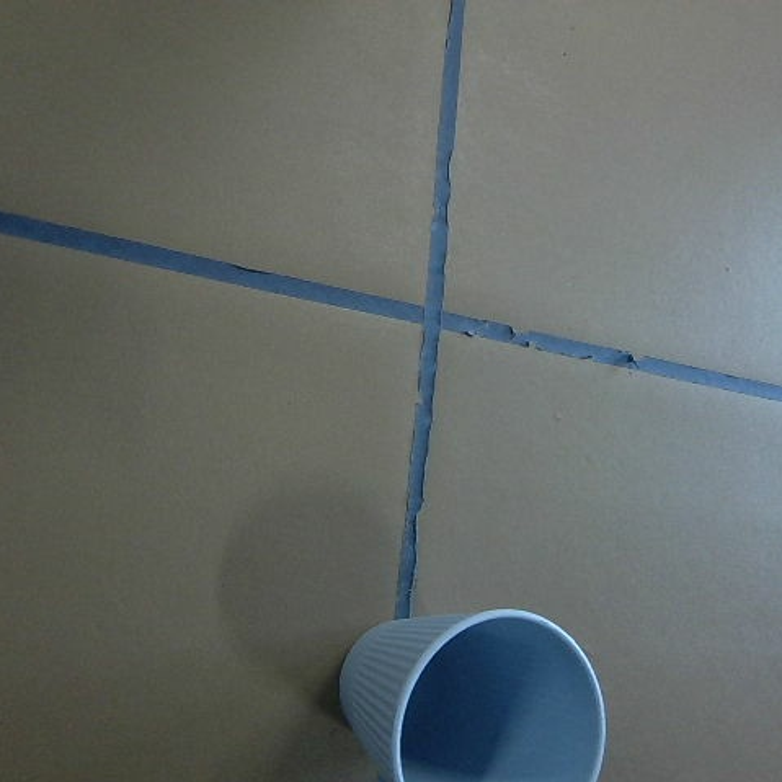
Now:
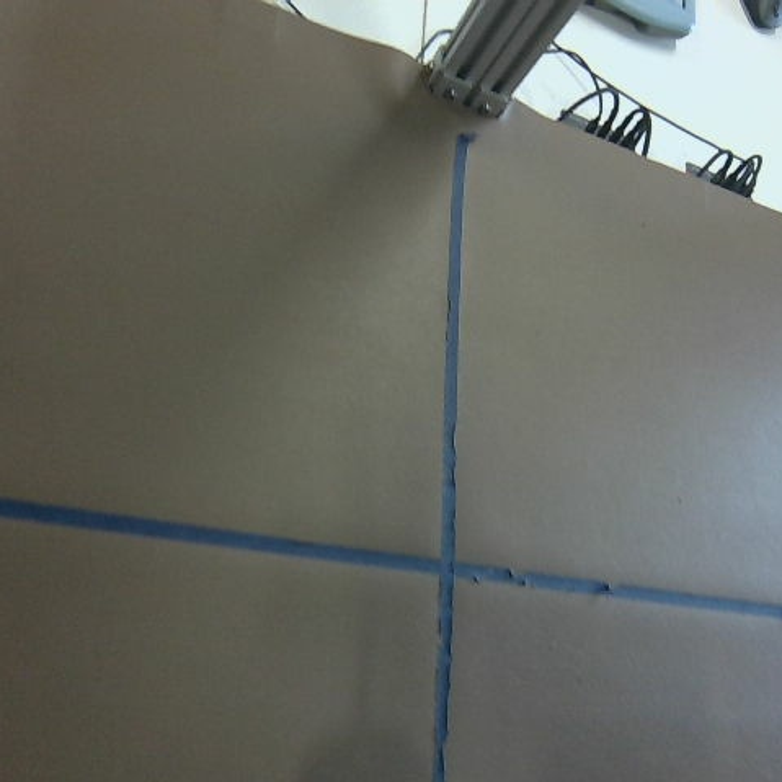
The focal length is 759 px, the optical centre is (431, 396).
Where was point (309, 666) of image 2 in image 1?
[257, 411]
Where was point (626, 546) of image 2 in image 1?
[656, 314]
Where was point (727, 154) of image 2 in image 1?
out of view
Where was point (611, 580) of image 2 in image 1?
[636, 351]
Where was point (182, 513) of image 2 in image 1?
[98, 219]
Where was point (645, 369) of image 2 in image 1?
[697, 113]
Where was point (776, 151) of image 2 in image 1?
out of view
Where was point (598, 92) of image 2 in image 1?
out of view
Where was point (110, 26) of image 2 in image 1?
out of view
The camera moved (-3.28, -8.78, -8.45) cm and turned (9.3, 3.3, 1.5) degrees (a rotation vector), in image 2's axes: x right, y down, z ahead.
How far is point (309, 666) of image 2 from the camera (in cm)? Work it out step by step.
In image 1: (257, 411)
Lens distortion: small
With the camera's turn undone = (257, 411) rotated by (-9.3, -3.3, -1.5) degrees = (209, 542)
Parallax in y = 542 - 666 = -124 px
Pixels from centre = 542 - 396 = 146 px
Depth = (focal length * move down - pixels from centre * move ahead) / parallax = (759 * (-8.78) - 146 * (-8.45)) / (-124) = (-6664.02 - (-1233.7)) / (-124) = -5430.32 / (-124) = 43.8 cm
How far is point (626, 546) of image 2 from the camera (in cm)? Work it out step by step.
In image 1: (656, 314)
Lens distortion: small
With the camera's turn undone = (656, 314) rotated by (-9.3, -3.3, -1.5) degrees = (608, 433)
Parallax in y = 433 - 546 = -113 px
Pixels from centre = 433 - 396 = 37 px
Depth = (focal length * move down - pixels from centre * move ahead) / parallax = (759 * (-8.78) - 37 * (-8.45)) / (-113) = (-6664.02 - (-312.65)) / (-113) = -6351.37 / (-113) = 56.2 cm
